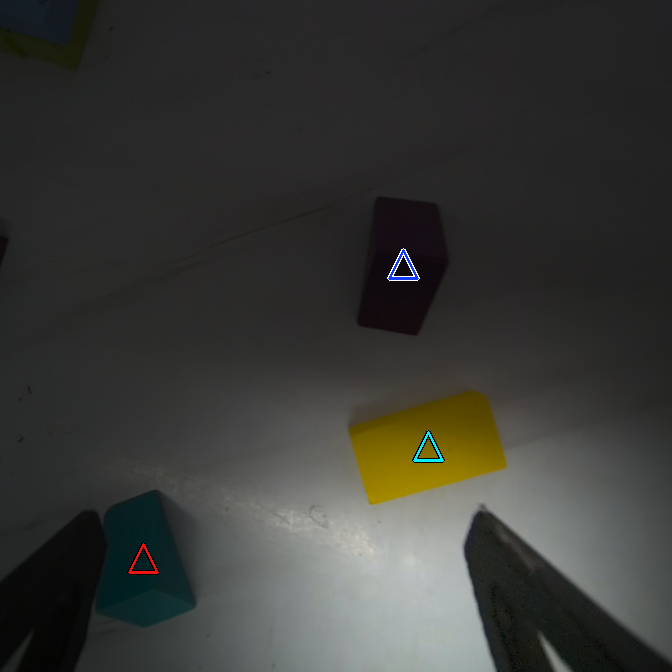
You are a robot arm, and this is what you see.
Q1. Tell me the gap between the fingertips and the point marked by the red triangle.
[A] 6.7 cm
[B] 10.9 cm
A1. B

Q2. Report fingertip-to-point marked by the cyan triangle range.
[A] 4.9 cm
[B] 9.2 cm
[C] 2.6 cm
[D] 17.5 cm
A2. B

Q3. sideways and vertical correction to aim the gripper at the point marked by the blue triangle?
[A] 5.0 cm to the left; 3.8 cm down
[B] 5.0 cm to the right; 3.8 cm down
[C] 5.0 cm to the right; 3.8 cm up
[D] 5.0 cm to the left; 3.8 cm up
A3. C

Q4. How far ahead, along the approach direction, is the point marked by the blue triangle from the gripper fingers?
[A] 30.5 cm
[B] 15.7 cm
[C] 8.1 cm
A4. C

